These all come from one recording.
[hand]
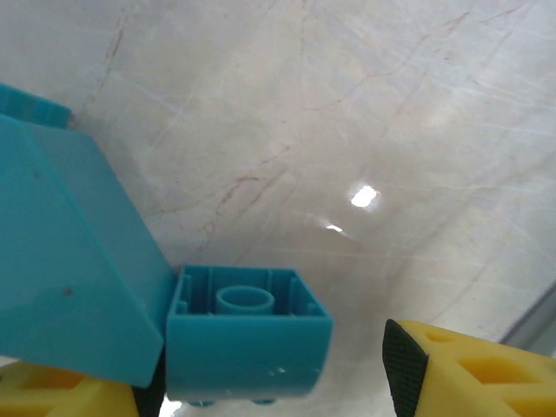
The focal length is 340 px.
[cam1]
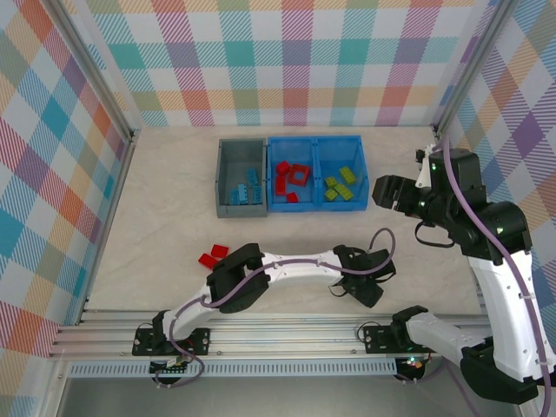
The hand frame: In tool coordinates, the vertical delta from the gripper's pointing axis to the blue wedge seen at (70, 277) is 1.5 inches up.
